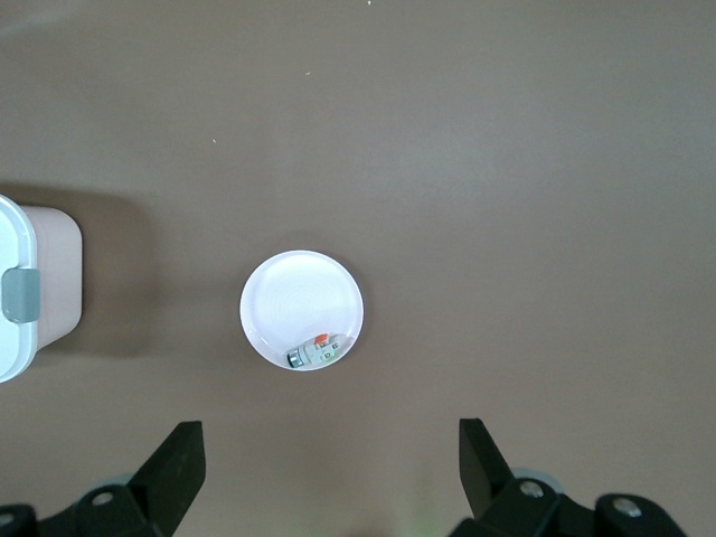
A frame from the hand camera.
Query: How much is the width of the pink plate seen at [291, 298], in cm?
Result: To fit around the pink plate seen at [291, 298], the fingers should spread 18.4 cm.
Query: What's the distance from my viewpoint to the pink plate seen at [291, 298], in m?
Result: In camera coordinates, the pink plate seen at [291, 298] has a depth of 0.655 m.
